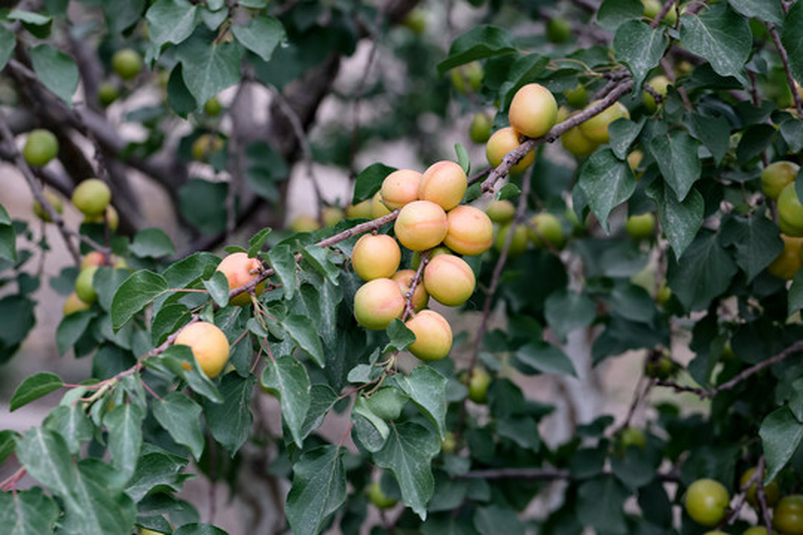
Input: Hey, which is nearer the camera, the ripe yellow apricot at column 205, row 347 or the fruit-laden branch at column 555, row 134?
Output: the ripe yellow apricot
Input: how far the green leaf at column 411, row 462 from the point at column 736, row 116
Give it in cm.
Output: approx. 47.4 centimeters
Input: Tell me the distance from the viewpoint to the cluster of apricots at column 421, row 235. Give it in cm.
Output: approx. 87.6 centimeters
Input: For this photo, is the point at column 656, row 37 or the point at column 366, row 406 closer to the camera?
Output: the point at column 366, row 406
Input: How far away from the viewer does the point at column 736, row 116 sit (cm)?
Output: approx. 108.5 centimeters
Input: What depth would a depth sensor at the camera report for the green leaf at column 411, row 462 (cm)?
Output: approx. 85.5 centimeters
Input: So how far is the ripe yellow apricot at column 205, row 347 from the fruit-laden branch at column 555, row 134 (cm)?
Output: approx. 34.5 centimeters
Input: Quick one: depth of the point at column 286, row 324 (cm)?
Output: approx. 83.4 centimeters
